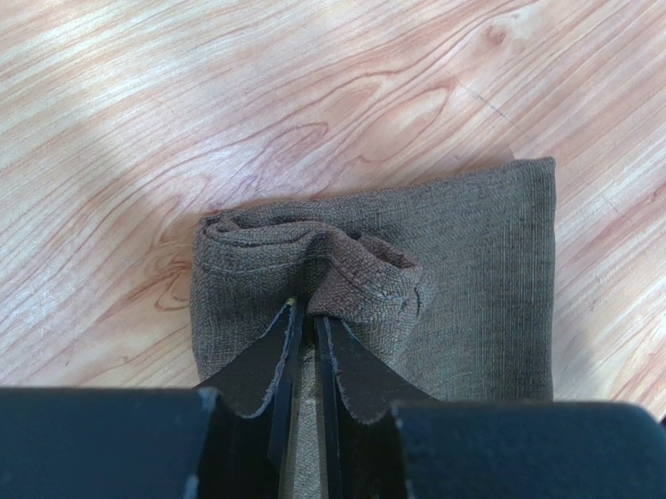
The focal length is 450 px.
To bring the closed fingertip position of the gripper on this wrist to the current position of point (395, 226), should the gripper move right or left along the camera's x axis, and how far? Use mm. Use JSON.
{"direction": "right", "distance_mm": 31}

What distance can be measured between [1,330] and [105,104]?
0.072 meters

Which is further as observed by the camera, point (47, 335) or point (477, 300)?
point (477, 300)

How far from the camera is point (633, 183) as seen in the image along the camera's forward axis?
228 millimetres

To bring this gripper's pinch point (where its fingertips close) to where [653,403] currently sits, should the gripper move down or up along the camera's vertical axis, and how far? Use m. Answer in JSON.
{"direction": "down", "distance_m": 0.070}

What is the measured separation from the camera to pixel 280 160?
0.151 metres

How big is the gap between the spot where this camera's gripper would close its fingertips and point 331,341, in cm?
4.4

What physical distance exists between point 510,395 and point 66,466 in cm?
20.9

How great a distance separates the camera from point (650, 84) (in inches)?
8.69

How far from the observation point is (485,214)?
7.50 inches

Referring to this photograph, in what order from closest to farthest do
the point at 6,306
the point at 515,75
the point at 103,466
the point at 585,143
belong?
the point at 103,466 < the point at 6,306 < the point at 515,75 < the point at 585,143

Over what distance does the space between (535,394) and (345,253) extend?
126mm

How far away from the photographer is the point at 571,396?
0.237 metres

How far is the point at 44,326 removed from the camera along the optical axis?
5.09 inches

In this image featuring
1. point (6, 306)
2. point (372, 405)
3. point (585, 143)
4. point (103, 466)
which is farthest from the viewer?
point (585, 143)

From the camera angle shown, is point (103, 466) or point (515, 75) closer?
point (103, 466)

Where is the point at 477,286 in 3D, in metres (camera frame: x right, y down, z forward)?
(0.061, 0.016, 0.195)

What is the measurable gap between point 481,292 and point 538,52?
0.102 metres

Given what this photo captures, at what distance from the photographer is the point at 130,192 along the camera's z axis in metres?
0.133

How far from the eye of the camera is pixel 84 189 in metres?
0.128

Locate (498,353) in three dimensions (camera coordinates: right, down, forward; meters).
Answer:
(0.073, 0.047, 0.203)

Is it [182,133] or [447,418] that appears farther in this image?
[182,133]

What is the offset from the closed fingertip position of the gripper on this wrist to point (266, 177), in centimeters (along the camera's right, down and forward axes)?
(-1.4, -4.4, 0.1)

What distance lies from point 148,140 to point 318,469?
0.443ft

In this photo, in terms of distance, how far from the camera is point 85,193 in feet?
0.420

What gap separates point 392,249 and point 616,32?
0.151m

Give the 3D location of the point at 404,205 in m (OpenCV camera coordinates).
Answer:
(0.027, -0.016, 0.171)
